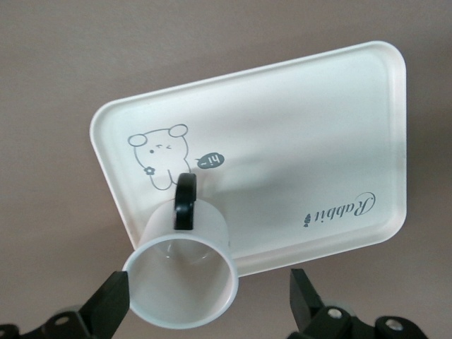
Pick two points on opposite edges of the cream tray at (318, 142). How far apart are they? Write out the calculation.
Actual span ~ 31.1 cm
Edges: (116, 202), (406, 136)
Span in pixels = sqrt((406 - 116)**2 + (202 - 136)**2) = 297 px
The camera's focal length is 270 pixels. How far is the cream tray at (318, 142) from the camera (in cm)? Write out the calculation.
Distance from the camera = focal length * actual span / span in pixels = 270 * 31.1 / 297 = 28.3 cm
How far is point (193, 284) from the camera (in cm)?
27.8
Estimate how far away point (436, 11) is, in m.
0.256
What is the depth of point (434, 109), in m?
0.286
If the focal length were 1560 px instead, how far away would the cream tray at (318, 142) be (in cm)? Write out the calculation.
Distance from the camera = focal length * actual span / span in pixels = 1560 * 31.1 / 297 = 163.4 cm
